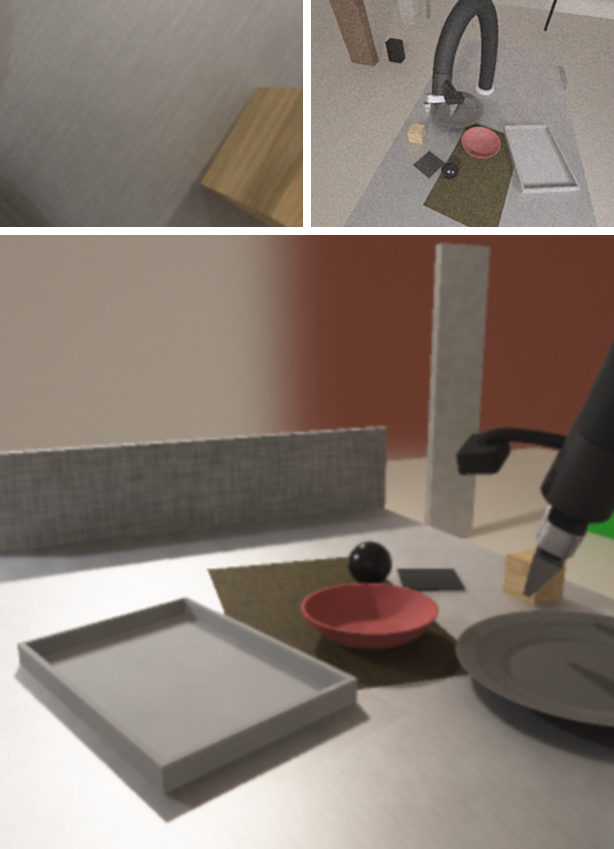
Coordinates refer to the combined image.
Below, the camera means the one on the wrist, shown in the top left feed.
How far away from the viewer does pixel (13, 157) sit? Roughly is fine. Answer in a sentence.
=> I'd say 170 mm.
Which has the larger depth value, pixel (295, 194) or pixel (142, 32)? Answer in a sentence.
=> Pixel (142, 32) lies farther out.
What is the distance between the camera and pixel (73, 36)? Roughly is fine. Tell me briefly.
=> Somewhere near 176 mm.
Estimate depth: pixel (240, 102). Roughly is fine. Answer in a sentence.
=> The depth is 205 mm.
